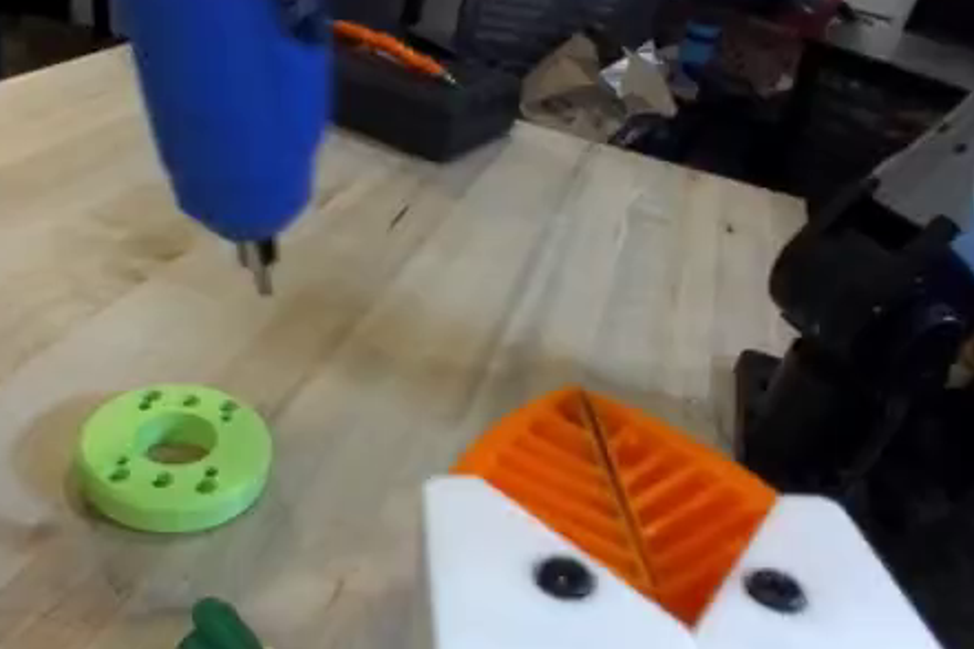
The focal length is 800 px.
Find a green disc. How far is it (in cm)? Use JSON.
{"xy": [177, 442], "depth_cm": 40.8}
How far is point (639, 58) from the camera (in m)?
1.603
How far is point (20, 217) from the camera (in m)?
0.575
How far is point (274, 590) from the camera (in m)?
0.349
